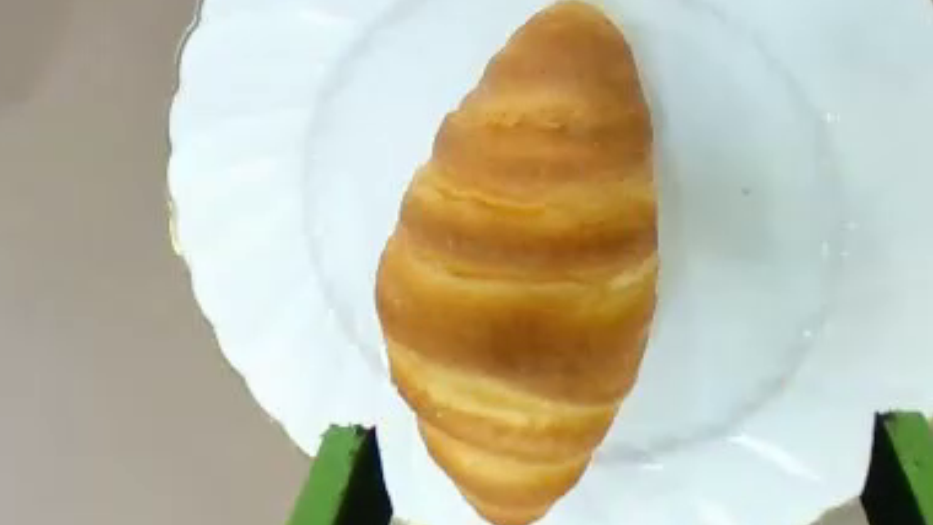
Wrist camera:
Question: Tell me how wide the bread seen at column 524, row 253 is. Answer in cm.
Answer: about 6.4 cm

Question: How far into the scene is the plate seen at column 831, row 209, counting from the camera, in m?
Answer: about 0.211 m

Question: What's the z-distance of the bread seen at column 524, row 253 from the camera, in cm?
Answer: about 19.2 cm

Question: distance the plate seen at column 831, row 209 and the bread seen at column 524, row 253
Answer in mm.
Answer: about 76 mm

